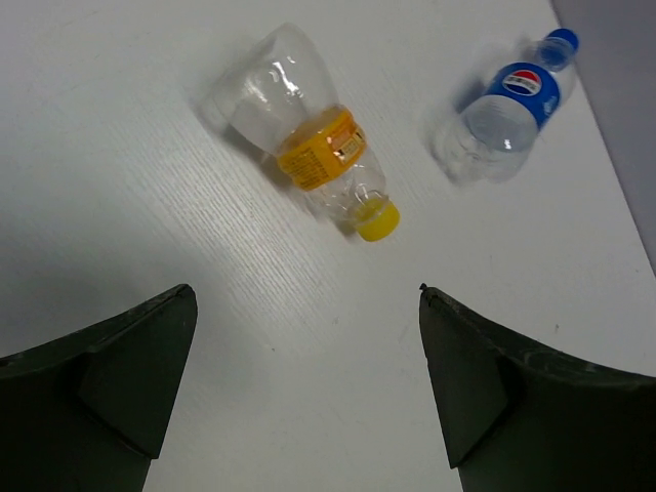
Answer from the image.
### Quick check: fingertips to the bottle near (277, 96), along the approach axis, how far in m?
0.137 m

### pointing line of jaws within 0.05 m of the bottle near (277, 96)
Yes

### How far are you from the blue label? Measure from the fingertips. (Unit: m)
0.265 m

